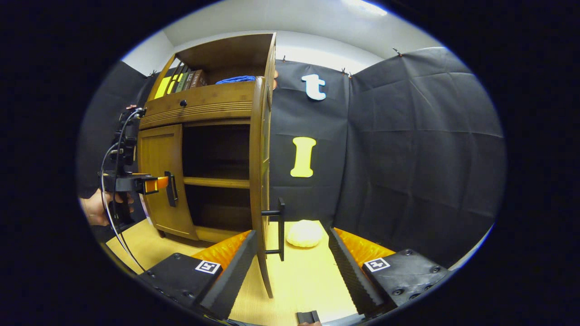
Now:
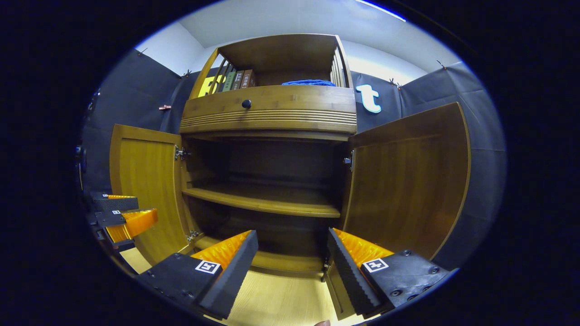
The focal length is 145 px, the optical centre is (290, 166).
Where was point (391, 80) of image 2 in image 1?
[343, 70]
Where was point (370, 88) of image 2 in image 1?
[317, 77]
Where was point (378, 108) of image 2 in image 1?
[322, 96]
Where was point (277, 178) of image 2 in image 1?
[221, 163]
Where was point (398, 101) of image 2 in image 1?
[346, 88]
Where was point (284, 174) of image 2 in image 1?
[226, 159]
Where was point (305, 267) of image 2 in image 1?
hidden
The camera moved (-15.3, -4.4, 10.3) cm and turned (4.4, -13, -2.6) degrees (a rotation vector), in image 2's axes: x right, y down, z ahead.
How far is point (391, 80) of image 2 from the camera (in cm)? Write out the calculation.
Same point in image 1: (343, 70)
Lens distortion: too large to triangulate
Depth ≈ 87.1 cm
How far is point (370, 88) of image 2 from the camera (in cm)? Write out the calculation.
Same point in image 1: (317, 77)
Lens distortion: too large to triangulate
Depth ≈ 87.7 cm
